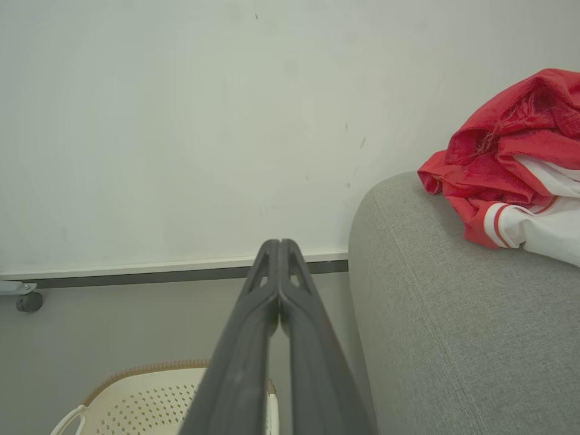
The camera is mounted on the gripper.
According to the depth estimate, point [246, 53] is 560 mm from the camera.
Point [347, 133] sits 615 mm from the camera.
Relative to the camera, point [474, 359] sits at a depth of 214 mm.
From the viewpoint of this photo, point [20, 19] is 549 mm away.
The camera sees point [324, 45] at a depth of 545 mm.
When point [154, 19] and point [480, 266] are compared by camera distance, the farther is point [154, 19].
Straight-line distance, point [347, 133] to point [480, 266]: 408 mm.
